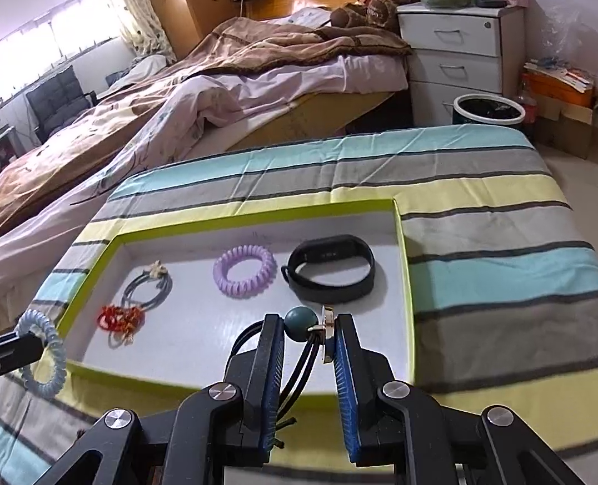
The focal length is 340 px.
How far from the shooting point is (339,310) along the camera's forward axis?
227 mm

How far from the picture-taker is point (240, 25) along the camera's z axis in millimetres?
1859

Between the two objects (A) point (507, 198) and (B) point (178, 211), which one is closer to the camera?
(A) point (507, 198)

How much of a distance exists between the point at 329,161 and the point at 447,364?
26.3 cm

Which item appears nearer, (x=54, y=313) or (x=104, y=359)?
(x=104, y=359)

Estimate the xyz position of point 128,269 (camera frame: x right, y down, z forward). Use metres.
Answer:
(-0.178, 0.028, 0.325)

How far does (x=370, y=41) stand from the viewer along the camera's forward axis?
1.066m

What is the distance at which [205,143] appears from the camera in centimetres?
84.9

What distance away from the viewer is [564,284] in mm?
184

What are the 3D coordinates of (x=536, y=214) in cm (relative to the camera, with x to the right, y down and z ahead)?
(20.0, -2.3, 23.9)

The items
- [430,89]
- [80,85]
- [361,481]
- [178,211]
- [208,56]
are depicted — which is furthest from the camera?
[80,85]

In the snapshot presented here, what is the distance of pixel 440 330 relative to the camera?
19.5 cm

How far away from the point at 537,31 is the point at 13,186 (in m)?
2.124

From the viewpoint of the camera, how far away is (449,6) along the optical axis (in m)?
0.877

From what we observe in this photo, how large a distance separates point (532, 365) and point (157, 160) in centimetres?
78.9

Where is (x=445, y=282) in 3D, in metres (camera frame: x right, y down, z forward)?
(0.102, 0.028, 0.221)

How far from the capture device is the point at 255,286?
258 millimetres

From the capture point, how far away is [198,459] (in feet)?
0.182

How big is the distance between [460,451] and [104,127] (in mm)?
1491

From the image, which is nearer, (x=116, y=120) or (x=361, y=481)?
(x=361, y=481)

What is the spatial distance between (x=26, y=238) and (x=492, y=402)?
0.835 meters

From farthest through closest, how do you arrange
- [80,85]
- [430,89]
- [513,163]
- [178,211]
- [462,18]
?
[80,85] → [430,89] → [462,18] → [178,211] → [513,163]

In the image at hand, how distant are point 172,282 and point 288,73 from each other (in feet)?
2.865
